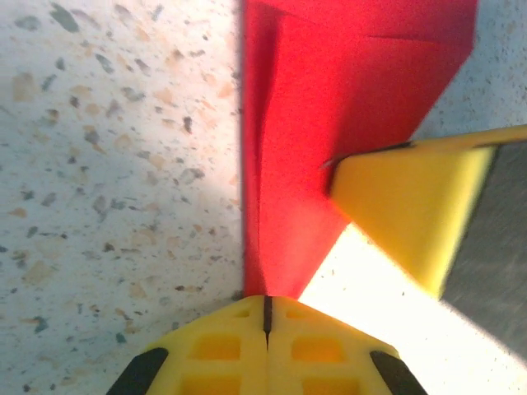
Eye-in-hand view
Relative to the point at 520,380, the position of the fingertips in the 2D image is higher.
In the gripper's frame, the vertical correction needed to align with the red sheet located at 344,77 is 6.2 centimetres up.
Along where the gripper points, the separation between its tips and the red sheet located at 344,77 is 3.1 centimetres.
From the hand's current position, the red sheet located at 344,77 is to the right.
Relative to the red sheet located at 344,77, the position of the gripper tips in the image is lower.
